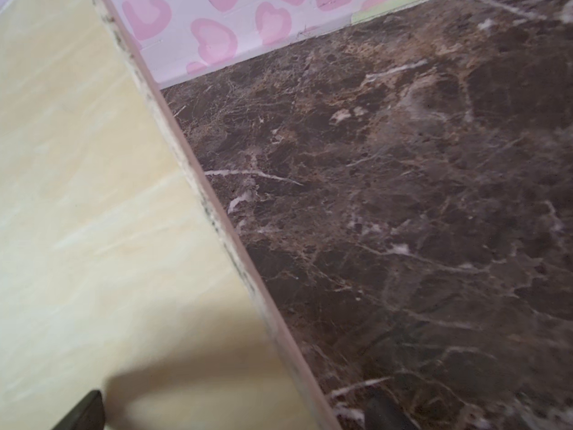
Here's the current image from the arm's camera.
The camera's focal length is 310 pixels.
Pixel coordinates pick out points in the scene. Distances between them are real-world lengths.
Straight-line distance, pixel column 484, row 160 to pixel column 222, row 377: 19.4 cm.
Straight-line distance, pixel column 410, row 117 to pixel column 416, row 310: 12.4 cm.
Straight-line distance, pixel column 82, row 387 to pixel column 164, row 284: 4.5 cm.
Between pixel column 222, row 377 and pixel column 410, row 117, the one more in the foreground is pixel column 222, row 377.
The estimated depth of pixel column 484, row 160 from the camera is 20.6 cm.
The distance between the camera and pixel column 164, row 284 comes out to 8.3 cm.
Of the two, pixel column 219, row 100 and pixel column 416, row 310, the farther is pixel column 219, row 100.
